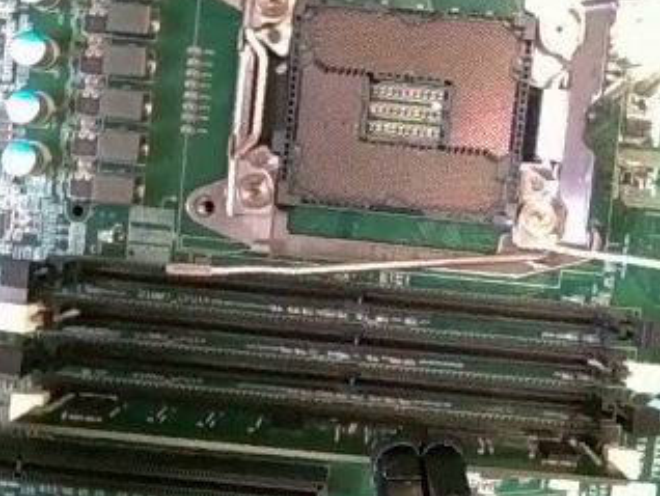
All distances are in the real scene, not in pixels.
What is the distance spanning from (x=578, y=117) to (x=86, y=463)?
145 millimetres

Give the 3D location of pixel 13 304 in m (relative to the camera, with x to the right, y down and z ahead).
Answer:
(-0.072, 0.013, 0.189)

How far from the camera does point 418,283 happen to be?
0.20m

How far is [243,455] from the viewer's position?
0.21 metres

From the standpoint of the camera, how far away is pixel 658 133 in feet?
0.65

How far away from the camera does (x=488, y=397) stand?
0.20 m

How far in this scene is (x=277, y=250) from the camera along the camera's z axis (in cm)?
20.3

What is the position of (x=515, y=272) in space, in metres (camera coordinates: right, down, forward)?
(0.046, 0.006, 0.201)

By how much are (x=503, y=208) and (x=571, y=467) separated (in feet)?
0.21

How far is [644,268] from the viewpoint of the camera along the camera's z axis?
0.661 feet

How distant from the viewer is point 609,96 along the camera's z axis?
7.80 inches

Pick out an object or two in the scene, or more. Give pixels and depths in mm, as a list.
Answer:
- open socket [395,108]: 200 mm

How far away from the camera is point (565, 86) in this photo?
19.4cm

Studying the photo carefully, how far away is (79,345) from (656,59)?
159 mm

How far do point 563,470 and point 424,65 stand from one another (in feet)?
0.33
